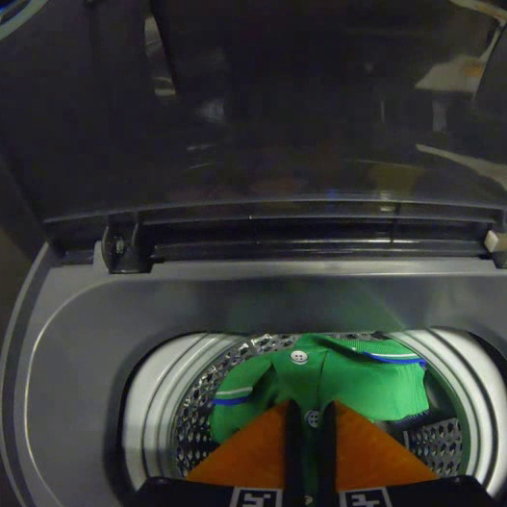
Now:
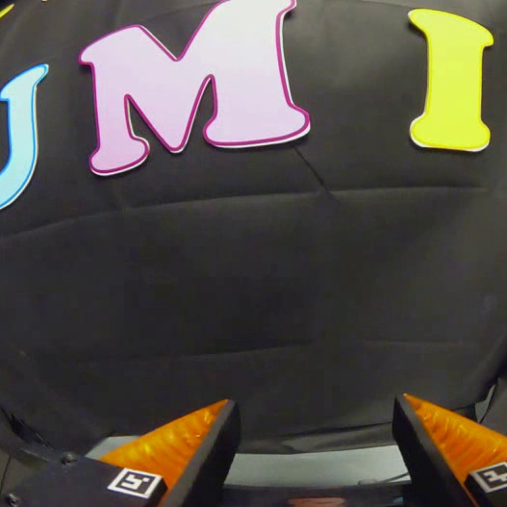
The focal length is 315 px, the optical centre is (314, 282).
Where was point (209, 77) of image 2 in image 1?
out of view
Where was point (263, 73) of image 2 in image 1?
out of view
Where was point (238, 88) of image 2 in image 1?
out of view
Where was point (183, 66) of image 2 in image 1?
out of view
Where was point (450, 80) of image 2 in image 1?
out of view
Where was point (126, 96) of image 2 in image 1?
out of view
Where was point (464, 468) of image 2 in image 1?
on the gripper
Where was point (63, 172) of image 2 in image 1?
out of view
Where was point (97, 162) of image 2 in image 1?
out of view
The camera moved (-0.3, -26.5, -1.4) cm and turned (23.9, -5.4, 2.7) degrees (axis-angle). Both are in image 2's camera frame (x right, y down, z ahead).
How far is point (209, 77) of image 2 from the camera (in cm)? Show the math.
In image 1: out of view, so can't triangulate
Depth by eye ≈ 34.3 cm
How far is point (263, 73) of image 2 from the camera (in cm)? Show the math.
In image 1: out of view, so can't triangulate
Depth by eye ≈ 35.1 cm
